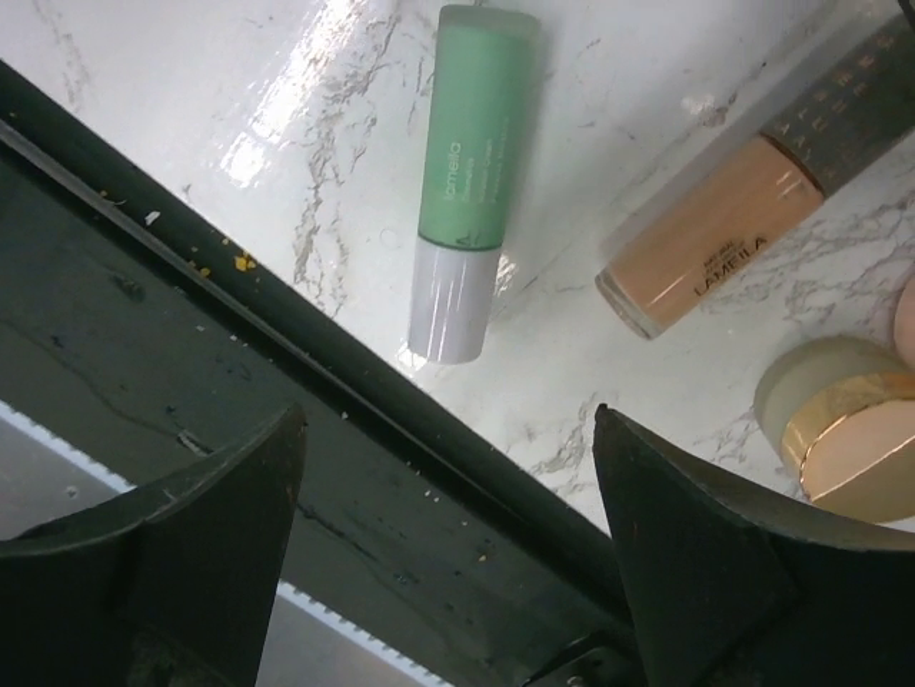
> To shift the view from the peach-tan tube @ column 716, row 215 toward the mint-green tube @ column 473, row 142, should the camera pan right or left?
left
> A lid slides in horizontally and hides the peach-tan tube @ column 716, row 215 only after hiding the mint-green tube @ column 473, row 142. From which side of the image does it enter: right or left?
left
